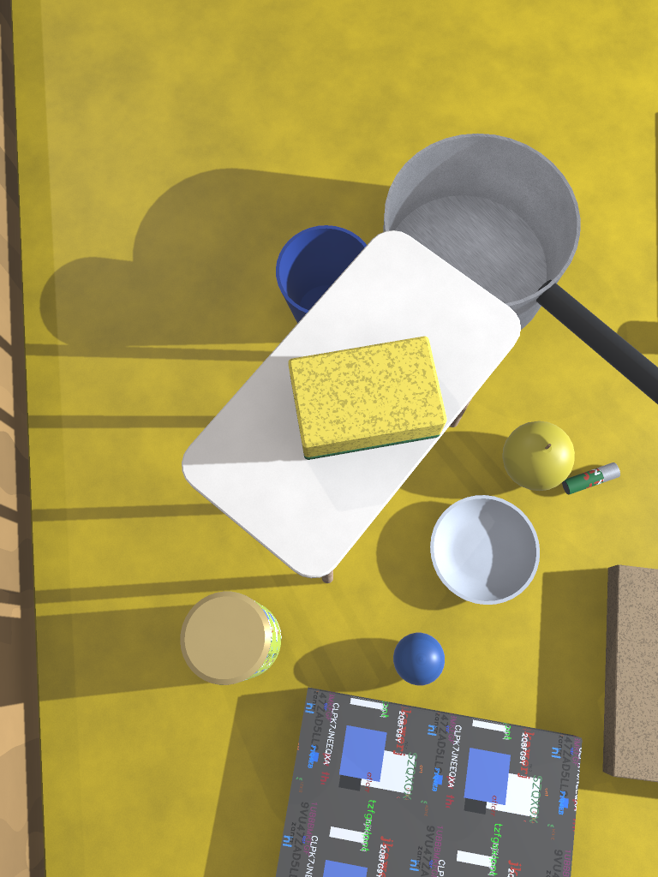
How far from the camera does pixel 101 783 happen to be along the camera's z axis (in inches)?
25.89

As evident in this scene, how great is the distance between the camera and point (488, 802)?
62.9 cm

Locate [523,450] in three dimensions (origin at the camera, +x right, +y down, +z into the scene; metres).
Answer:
(0.166, 0.010, 0.675)

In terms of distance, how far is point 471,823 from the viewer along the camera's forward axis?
625 mm

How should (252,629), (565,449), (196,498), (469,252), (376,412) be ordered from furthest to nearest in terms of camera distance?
(469,252) > (196,498) > (565,449) > (252,629) > (376,412)

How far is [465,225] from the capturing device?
2.574 feet

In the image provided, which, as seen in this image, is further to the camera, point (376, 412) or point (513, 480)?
point (513, 480)

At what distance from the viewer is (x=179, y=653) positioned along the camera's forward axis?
0.684 metres

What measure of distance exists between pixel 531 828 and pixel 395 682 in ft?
0.501

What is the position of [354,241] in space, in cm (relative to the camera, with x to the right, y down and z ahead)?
(2.2, -17.3, 69.3)

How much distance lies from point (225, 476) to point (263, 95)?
50.0 centimetres

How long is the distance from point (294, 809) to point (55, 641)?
0.249 metres

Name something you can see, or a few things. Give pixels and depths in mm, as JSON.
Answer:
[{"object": "sponge", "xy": [367, 397], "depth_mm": 486}, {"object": "ball", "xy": [419, 659], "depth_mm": 640}]

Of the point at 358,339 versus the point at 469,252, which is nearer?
the point at 358,339

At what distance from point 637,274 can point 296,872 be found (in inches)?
24.31

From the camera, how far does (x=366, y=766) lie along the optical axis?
636 millimetres

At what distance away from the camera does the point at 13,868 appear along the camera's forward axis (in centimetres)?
61.7

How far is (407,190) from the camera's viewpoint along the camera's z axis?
0.740 meters
